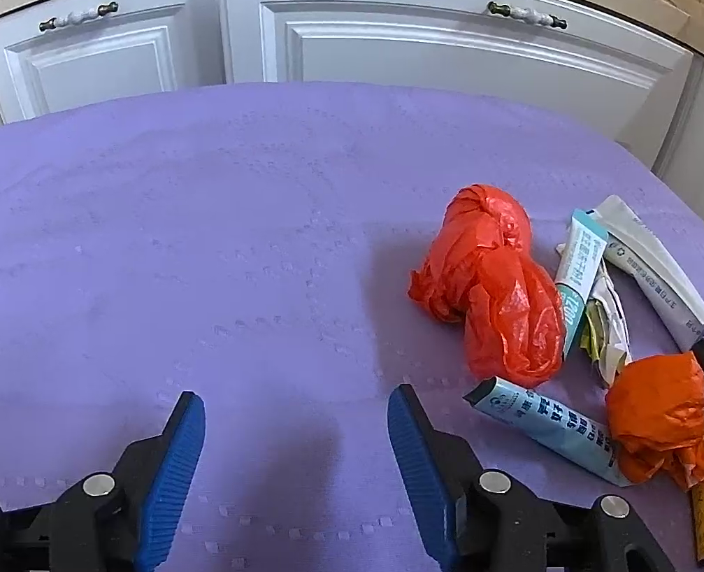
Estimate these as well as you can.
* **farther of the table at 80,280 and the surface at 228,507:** The table at 80,280
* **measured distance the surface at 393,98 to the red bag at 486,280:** 9.2 in
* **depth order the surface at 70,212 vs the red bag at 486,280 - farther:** The surface at 70,212
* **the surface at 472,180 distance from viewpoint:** 10.0 in
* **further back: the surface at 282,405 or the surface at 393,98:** The surface at 393,98
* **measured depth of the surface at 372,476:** 5.1 in
